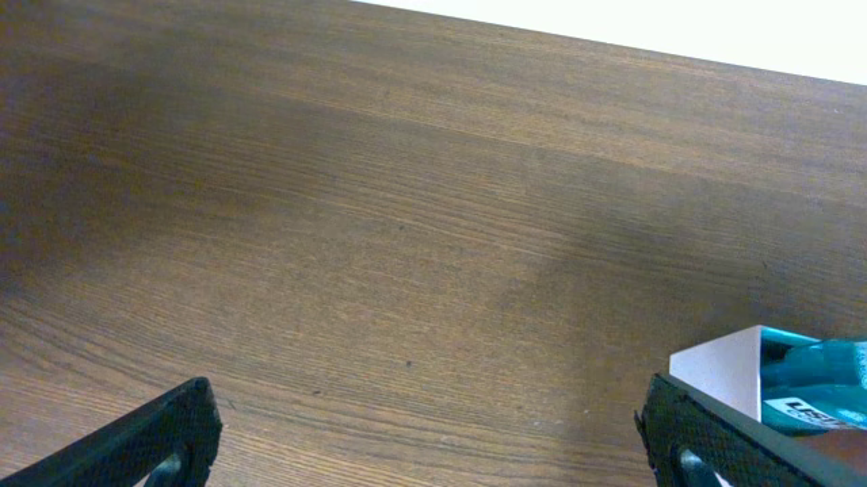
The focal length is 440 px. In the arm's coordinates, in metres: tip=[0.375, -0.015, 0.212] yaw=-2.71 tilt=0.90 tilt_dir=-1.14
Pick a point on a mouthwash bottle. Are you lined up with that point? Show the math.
Mouthwash bottle: pixel (814, 383)
Going straight down, the gripper lands at: (430, 436)
Gap right in the picture ≈ 0.182 m
Gap up in the picture ≈ 0.020 m
Picture right, in the arm's axes = (cos(yaw), sin(yaw)) = (cos(-2.71), sin(-2.71)) = (-0.908, -0.418)
Picture up, in the arm's axes = (-sin(yaw), cos(yaw)) = (0.418, -0.908)
Move = gap right × picture right + gap up × picture up = 0.182 × (-0.908, -0.418) + 0.020 × (0.418, -0.908) = (-0.157, -0.094) m
Goal = tip + move = (0.375, -0.015) + (-0.157, -0.094) = (0.218, -0.109) m
Length of the move = √((-0.157)² + (-0.094)²) = 0.183 m
Lined up (within 0.02 m)? 0.183 ≥ 0.02, so no
